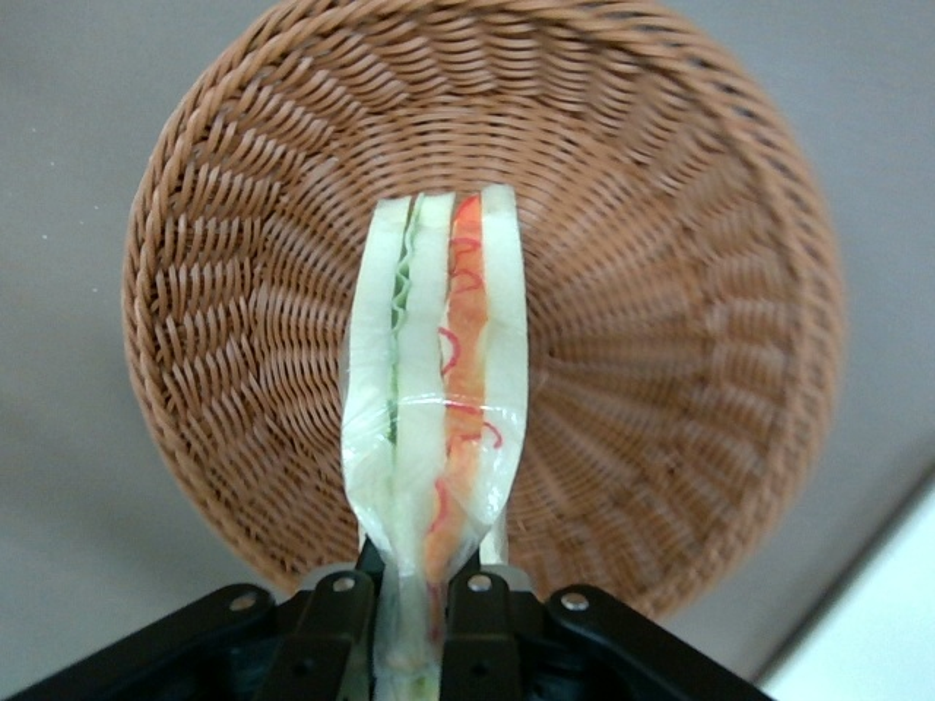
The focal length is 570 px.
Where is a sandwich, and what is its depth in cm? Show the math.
Pixel: (434, 425)
Edges: (341, 438), (521, 446)
Apparent size = sqrt((521 - 341)^2 + (446 - 438)^2) = 180 px
Real size ≈ 5.0 cm
Distance from the camera = focal length * real size / apparent size = 570 * 5.0 / 180 = 15.8 cm
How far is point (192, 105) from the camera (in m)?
0.21
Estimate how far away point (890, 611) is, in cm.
29.5
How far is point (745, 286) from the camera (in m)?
0.23
